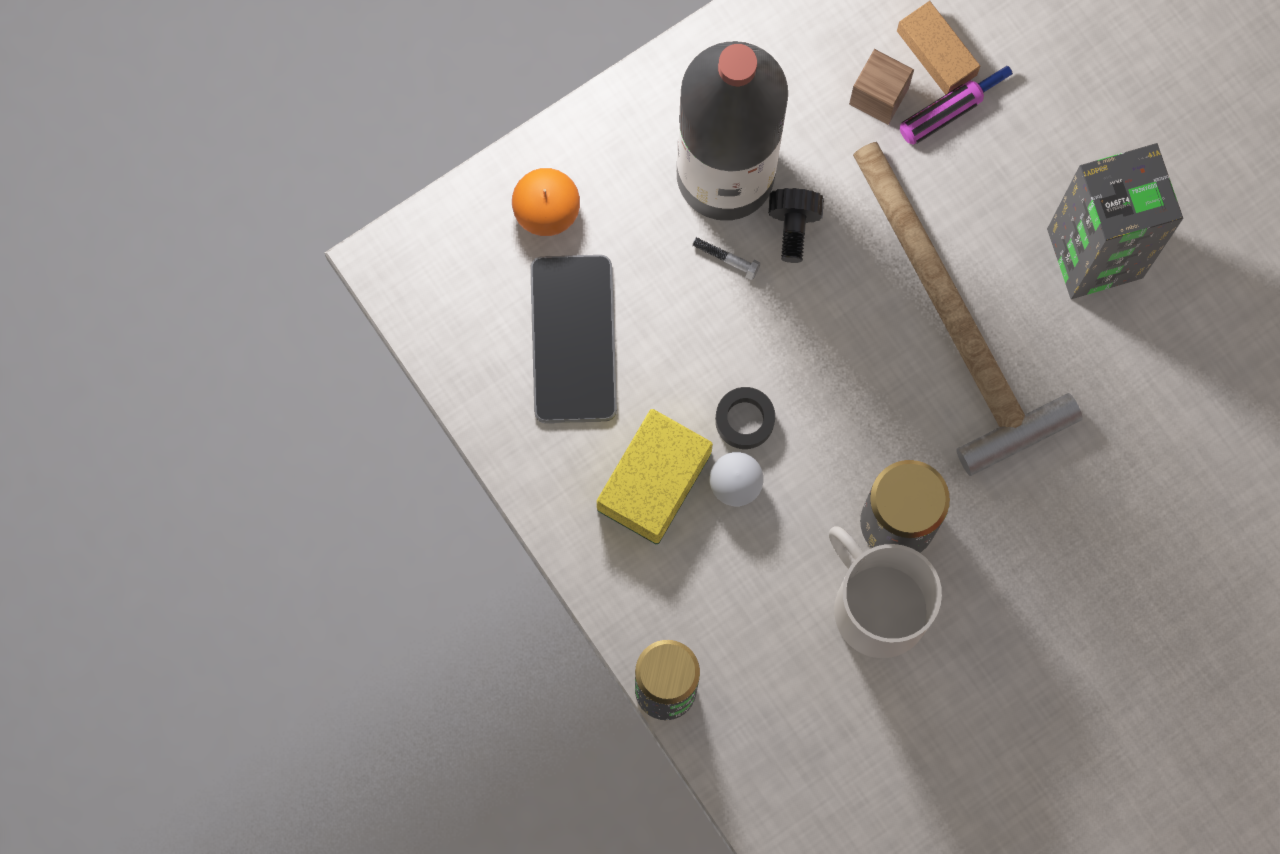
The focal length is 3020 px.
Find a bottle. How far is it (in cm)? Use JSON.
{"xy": [730, 129], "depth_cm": 243.9}
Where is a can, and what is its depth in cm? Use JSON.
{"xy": [905, 506], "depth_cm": 250.5}
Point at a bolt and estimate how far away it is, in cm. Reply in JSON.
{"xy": [795, 217], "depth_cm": 264.6}
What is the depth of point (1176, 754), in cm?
258.7
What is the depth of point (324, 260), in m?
3.607
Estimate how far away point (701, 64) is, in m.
2.442
